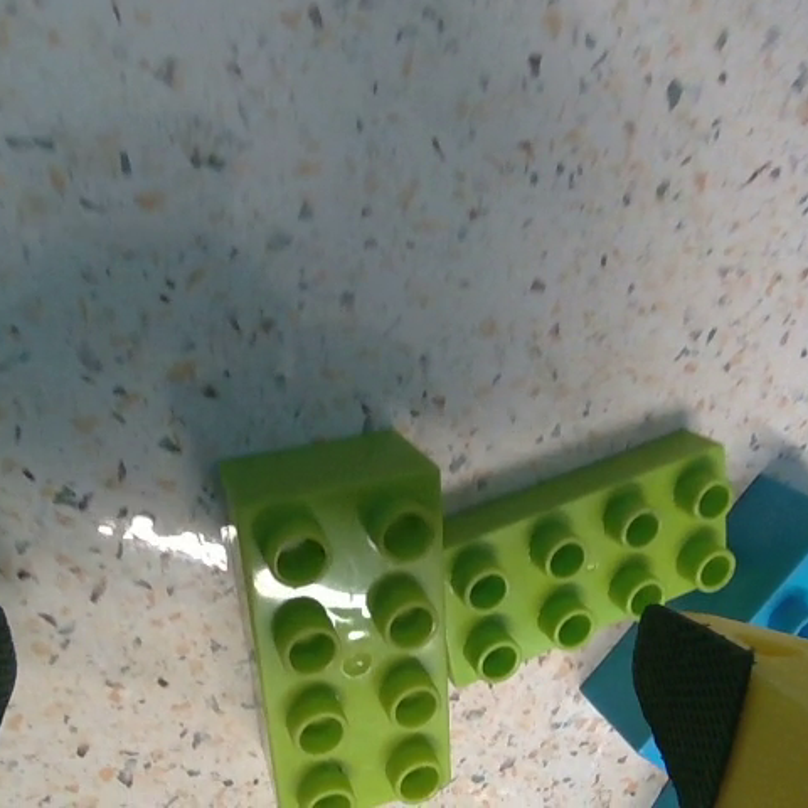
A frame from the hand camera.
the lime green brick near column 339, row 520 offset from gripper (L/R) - Right: 0.002 m.
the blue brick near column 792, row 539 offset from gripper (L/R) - Right: 0.095 m.
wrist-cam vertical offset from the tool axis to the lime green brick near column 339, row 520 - Up: 0.013 m.
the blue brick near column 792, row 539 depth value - 0.131 m.
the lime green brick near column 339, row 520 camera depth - 0.098 m.
